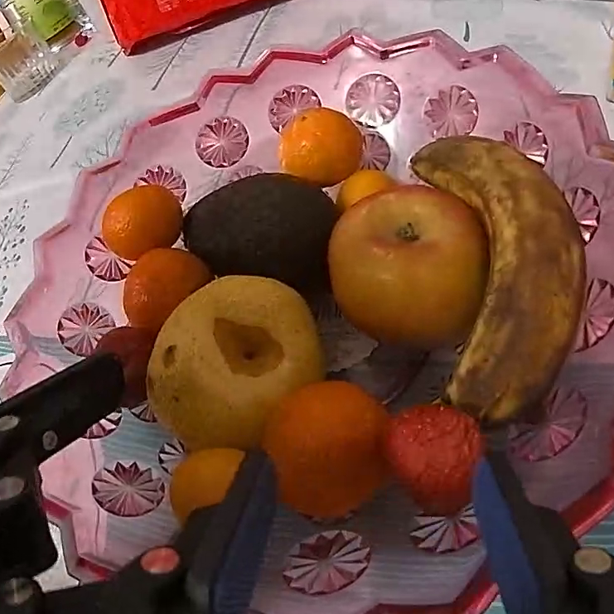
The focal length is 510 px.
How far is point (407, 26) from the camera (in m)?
0.349
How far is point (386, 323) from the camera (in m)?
0.184
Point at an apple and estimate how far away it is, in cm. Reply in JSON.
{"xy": [410, 275], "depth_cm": 17.5}
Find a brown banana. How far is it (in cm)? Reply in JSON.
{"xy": [526, 275], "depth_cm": 15.8}
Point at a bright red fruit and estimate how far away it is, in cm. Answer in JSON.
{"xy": [432, 453], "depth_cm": 14.0}
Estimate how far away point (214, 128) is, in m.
0.250
